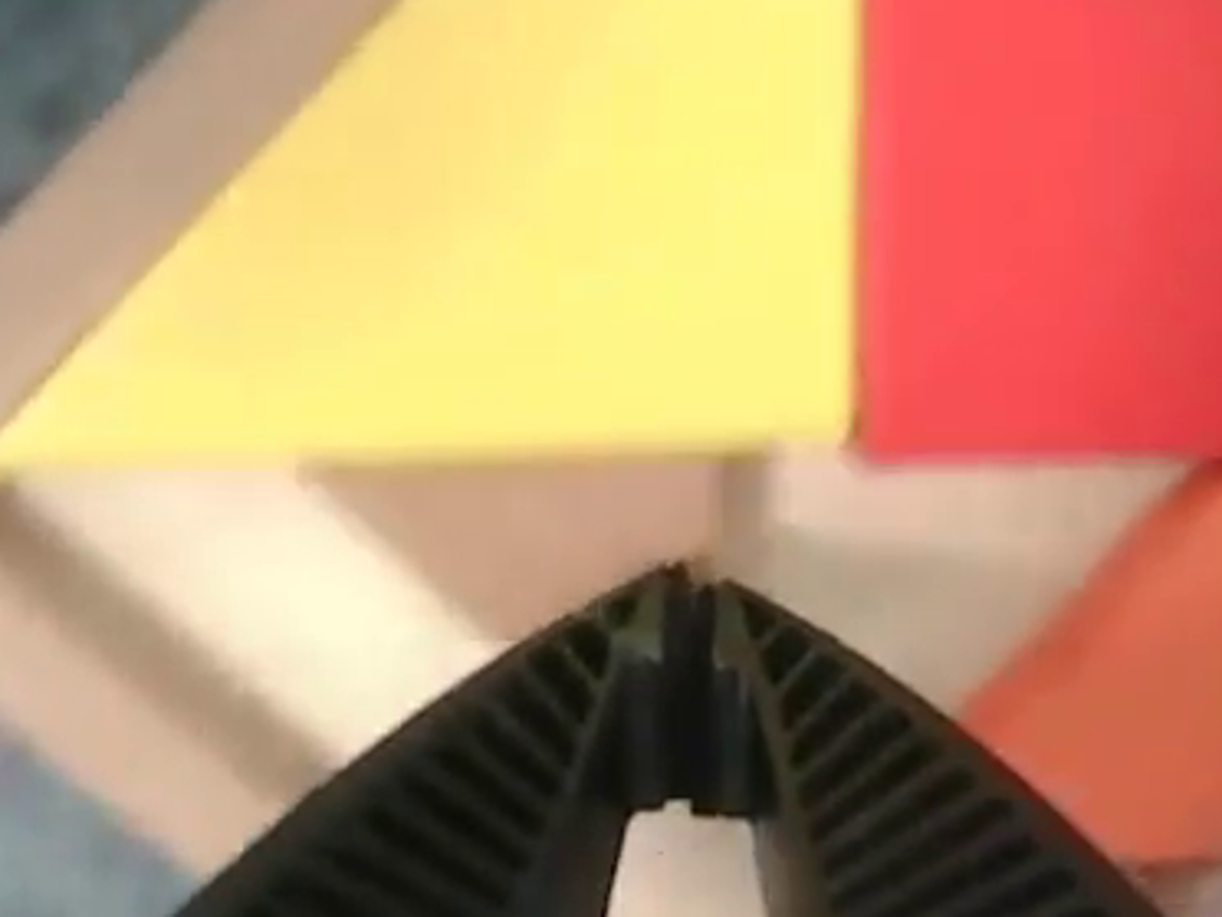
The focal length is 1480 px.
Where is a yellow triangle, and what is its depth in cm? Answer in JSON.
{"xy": [553, 228], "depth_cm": 11.5}
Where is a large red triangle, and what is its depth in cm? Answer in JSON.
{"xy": [1144, 248], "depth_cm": 12.1}
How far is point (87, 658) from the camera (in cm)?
12.0
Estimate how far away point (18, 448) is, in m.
0.11
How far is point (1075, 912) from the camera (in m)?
0.09
